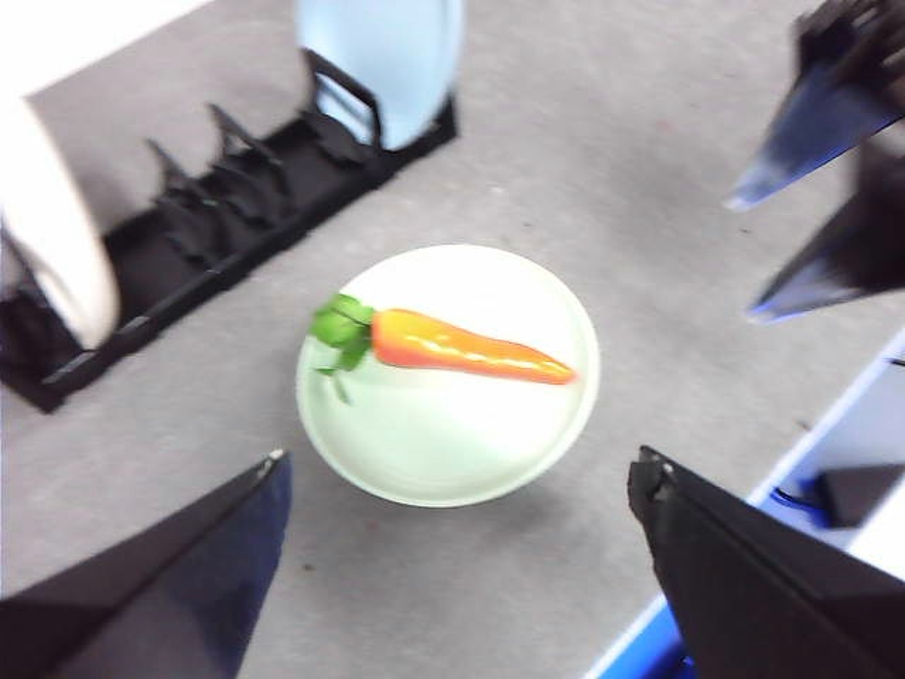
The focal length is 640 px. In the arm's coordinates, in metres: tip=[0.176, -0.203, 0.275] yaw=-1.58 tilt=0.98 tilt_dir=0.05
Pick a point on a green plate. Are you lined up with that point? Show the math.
Green plate: pixel (447, 439)
Going straight down, the gripper lands at: (512, 676)
Gap right in the picture ≈ -0.036 m
Gap up in the picture ≈ 0.140 m
Picture right, in the arm's axes = (cos(yaw), sin(yaw)) = (cos(-1.58), sin(-1.58)) = (-0.009, -1.000)
Picture up, in the arm's axes = (-sin(yaw), cos(yaw)) = (1.000, -0.009)
Move = gap right × picture right + gap up × picture up = -0.036 × (-0.009, -1.000) + 0.140 × (1.000, -0.009) = (0.140, 0.035) m
Target = tip + move = (0.176, -0.203) + (0.140, 0.035) = (0.316, -0.168) m
Distance to move = √(0.140² + 0.035²) = 0.144 m
Lined up (within 0.02 m)? 0.144 ≥ 0.02, so no
